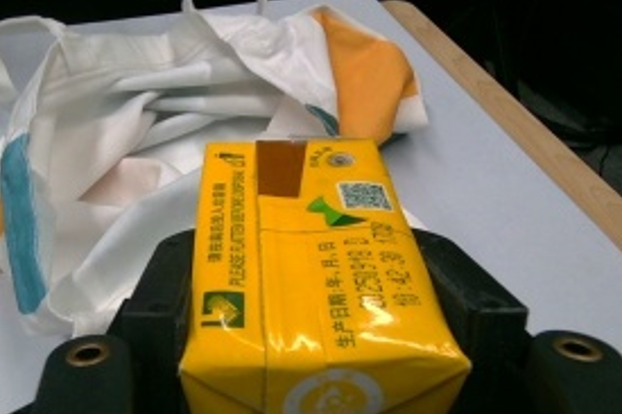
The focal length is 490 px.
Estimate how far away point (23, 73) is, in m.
0.473
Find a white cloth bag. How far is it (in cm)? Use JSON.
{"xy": [68, 202], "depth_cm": 30.7}
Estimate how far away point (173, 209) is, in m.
0.278
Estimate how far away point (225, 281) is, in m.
0.077
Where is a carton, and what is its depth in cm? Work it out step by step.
Pixel: (324, 363)
Edges: (191, 322), (444, 322)
Size in the image = 444 − 191 = 253 px
True size ≈ 3.7 cm
Distance from the camera = focal length × true size / size in the image = 490 × 3.7 / 253 = 7.2 cm
